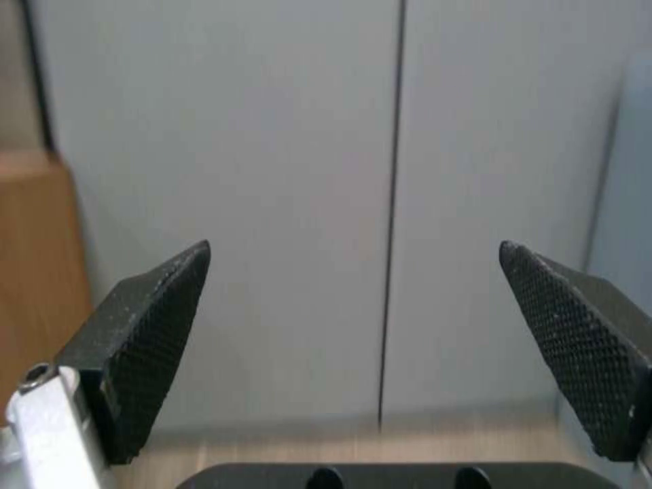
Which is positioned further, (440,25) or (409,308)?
(409,308)

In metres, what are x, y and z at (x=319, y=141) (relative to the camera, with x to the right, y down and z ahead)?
(-0.009, -0.117, 0.496)

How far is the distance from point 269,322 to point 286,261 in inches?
3.61

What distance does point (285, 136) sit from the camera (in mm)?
492

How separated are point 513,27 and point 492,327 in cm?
37.1

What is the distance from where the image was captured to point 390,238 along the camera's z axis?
54.2 centimetres

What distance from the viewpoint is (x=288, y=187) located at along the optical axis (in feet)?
1.68

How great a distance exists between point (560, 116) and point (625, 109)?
0.319 ft

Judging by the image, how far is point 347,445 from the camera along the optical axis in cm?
64.9

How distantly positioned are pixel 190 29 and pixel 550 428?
33.24 inches

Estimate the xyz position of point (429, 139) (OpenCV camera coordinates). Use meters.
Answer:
(0.158, -0.121, 0.501)

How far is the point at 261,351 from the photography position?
591 mm

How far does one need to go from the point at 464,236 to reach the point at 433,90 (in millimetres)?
186

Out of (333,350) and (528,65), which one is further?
(333,350)

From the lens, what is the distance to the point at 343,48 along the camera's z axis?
46.2 cm

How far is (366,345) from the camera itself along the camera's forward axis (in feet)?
1.96

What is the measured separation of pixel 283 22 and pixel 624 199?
58.1 cm

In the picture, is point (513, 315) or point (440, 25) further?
point (513, 315)

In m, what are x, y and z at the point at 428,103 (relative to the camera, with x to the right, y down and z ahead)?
(0.152, -0.157, 0.486)

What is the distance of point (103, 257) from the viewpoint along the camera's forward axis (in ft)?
1.74

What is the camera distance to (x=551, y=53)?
1.547ft
